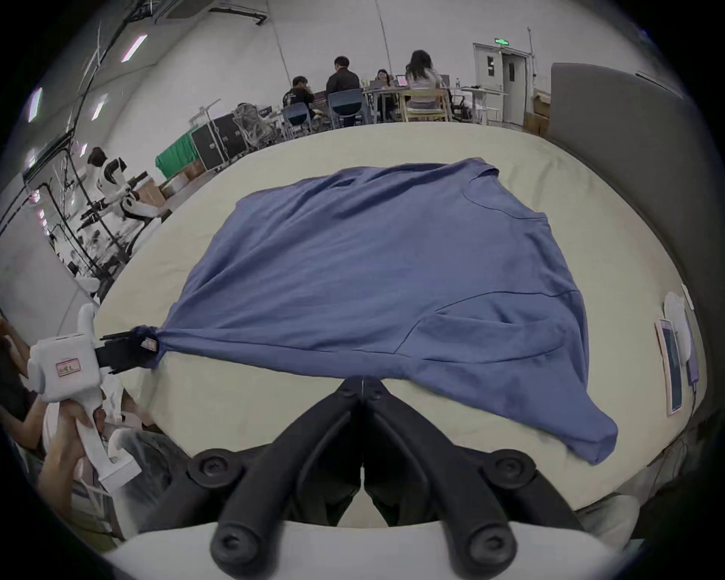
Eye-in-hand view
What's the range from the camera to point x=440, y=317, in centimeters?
19.2 cm
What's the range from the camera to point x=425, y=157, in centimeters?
49.8 cm
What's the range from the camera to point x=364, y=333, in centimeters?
20.1 cm
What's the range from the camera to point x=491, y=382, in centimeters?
14.7 cm
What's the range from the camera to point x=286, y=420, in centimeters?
16.7 cm
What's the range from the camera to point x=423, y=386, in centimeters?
16.6 cm
